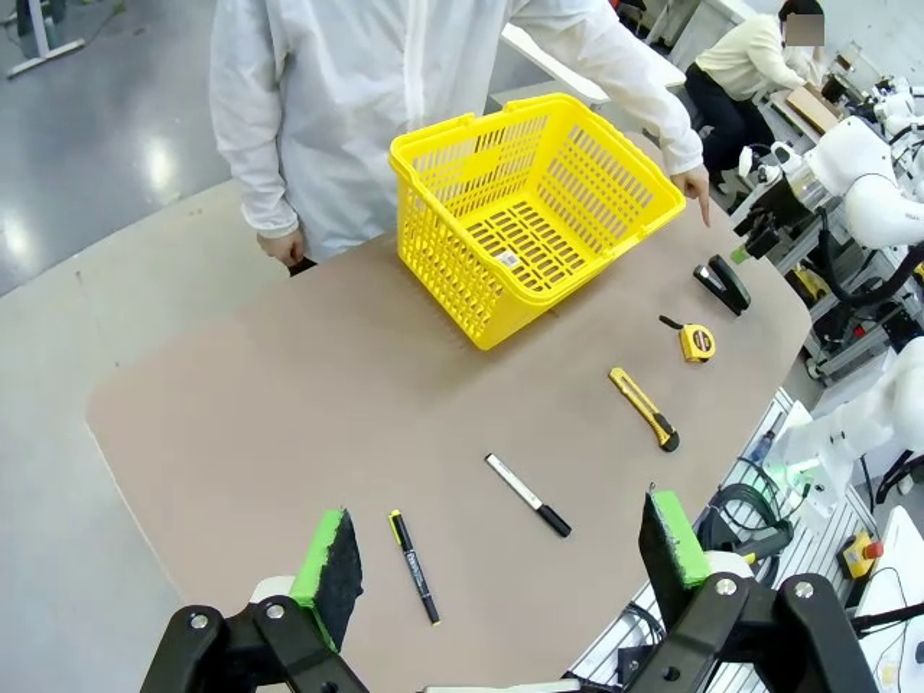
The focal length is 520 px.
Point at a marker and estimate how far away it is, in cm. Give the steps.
Position in the image: (546, 513)
Opposite edges: (489, 455), (567, 534)
Apparent size = sqrt((567 - 489)**2 + (534 - 455)**2) = 111 px
Physical size ~ 13.5 cm
Distance = focal length * physical size / apparent size = 520 * 13.5 / 111 = 63.2 cm
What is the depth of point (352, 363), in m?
0.629
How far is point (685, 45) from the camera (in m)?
3.187
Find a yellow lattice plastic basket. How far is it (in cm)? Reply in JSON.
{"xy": [521, 198], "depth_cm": 83.1}
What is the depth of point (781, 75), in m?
1.755
